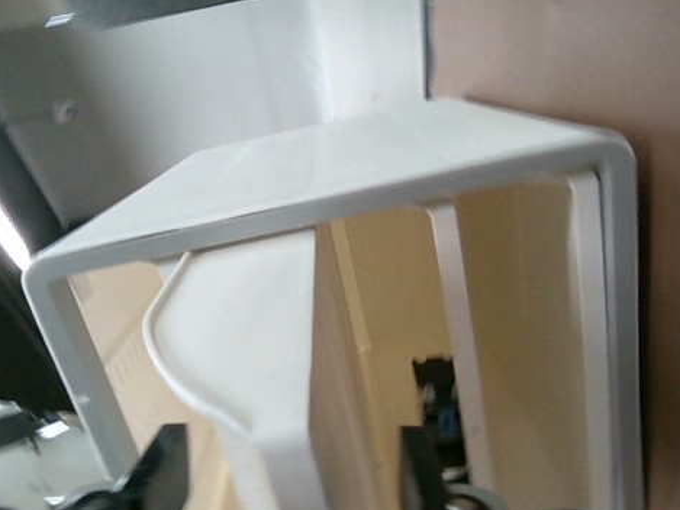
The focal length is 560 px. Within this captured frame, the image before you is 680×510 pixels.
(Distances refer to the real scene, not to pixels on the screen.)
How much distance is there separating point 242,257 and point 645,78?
195 millimetres

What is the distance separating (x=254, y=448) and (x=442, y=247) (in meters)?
0.169

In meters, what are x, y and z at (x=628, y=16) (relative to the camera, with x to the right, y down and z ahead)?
(0.130, -0.108, 0.255)

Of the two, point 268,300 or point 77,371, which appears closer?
point 268,300

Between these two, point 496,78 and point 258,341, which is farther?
point 496,78

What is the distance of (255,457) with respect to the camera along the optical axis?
126 mm

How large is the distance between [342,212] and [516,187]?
109 millimetres

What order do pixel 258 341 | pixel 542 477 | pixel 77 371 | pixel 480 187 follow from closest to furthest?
pixel 258 341 < pixel 480 187 < pixel 77 371 < pixel 542 477

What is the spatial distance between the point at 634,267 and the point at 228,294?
0.194 metres

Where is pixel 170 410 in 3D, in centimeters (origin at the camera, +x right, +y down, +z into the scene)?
(-11.9, 10.9, 39.0)

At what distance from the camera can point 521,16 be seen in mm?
381

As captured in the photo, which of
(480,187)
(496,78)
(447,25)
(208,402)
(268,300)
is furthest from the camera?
(447,25)

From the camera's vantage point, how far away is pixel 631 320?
0.927 feet

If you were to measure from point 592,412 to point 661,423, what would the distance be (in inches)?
1.33

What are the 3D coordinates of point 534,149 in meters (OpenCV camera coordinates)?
(0.087, -0.047, 0.255)

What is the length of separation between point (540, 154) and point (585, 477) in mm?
218

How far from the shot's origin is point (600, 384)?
0.992 feet

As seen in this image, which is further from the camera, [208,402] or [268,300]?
[268,300]

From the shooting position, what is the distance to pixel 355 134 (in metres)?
0.442

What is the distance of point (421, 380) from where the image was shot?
1.072ft

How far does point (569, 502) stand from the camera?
1.279ft

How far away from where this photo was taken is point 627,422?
30.3 centimetres

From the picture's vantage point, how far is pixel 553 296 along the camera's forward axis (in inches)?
13.71
